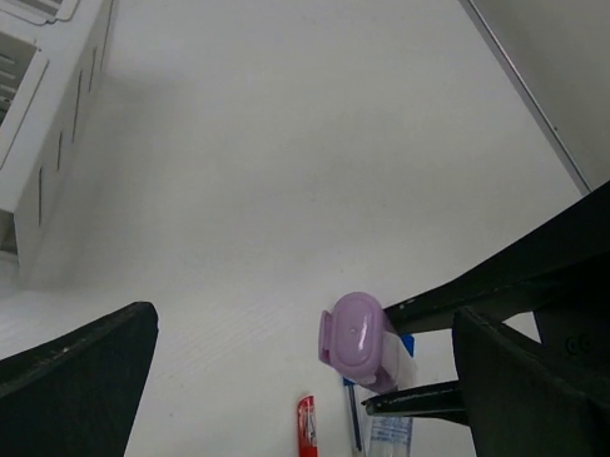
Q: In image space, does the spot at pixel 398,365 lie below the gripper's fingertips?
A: yes
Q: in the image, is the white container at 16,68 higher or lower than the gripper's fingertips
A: higher
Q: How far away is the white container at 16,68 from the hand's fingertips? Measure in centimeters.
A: 21.1
